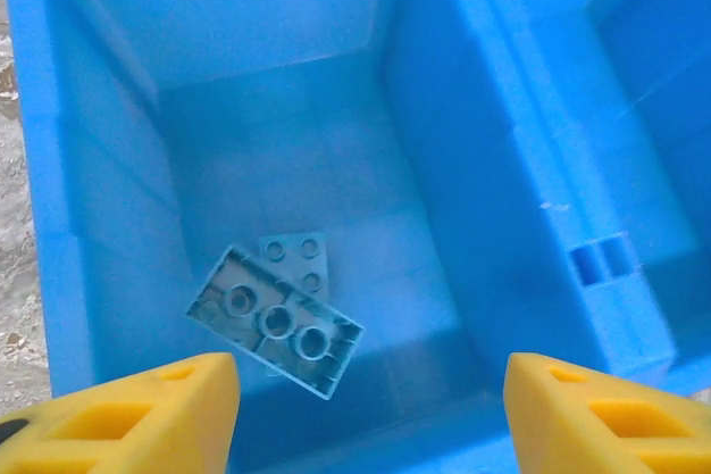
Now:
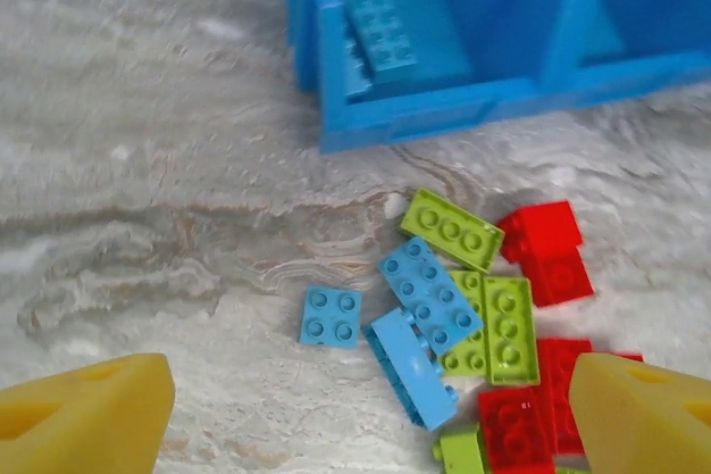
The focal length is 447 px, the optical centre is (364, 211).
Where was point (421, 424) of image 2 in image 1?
out of view
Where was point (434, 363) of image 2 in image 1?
out of view
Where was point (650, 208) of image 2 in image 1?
out of view
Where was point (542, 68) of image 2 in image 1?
hidden
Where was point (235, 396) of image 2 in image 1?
out of view
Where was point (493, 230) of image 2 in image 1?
out of view
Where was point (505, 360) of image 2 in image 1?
out of view
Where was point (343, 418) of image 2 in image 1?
out of view
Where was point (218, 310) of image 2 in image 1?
out of view
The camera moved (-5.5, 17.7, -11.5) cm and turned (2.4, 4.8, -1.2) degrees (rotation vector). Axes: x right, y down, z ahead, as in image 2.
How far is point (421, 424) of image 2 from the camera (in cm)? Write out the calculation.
In image 1: out of view, so can't triangulate
Depth by eye ≈ 24.3 cm
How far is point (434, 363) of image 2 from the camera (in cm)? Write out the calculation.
In image 1: out of view, so can't triangulate
Depth by eye ≈ 24.5 cm
